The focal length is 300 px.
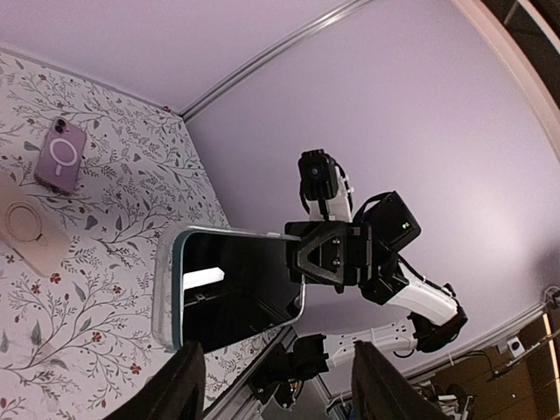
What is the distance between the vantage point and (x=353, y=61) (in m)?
0.77

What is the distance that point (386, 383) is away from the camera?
64mm

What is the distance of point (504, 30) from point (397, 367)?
2.42 m

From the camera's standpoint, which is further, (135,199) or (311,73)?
(311,73)

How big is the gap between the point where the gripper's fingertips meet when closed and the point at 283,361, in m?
0.58

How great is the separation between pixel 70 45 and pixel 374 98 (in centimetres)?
75.4

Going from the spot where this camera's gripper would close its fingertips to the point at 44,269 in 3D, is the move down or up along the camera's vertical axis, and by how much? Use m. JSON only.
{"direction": "down", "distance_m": 0.030}

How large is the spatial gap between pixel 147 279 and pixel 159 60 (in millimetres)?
532

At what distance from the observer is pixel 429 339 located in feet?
1.63

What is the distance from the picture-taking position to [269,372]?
58.9 cm

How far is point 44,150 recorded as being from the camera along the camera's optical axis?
0.36m

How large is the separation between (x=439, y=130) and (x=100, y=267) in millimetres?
811

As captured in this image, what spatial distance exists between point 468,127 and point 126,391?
0.92m

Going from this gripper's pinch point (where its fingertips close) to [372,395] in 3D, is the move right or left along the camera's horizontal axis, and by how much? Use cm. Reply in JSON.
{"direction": "right", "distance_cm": 2.3}

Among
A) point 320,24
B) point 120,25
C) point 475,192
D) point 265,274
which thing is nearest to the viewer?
point 265,274

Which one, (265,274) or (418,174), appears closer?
(265,274)

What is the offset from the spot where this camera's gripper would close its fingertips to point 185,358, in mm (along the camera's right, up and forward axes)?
(-27, 7, -16)

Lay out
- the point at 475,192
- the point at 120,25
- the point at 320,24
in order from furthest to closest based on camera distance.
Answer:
1. the point at 320,24
2. the point at 475,192
3. the point at 120,25

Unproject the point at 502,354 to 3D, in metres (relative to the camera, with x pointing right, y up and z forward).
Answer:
(0.622, -0.411, 0.589)

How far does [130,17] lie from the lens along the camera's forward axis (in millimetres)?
485

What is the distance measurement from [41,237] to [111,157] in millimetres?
255

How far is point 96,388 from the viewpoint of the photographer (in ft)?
0.92

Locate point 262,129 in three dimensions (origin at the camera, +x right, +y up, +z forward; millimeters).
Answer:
(-44, 222, 852)

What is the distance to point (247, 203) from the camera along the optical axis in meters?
0.86

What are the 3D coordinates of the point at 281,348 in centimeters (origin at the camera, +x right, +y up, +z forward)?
(1.0, -36.0, 69.5)

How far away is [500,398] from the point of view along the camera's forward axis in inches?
99.98

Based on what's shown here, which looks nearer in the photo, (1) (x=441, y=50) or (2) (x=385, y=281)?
(2) (x=385, y=281)
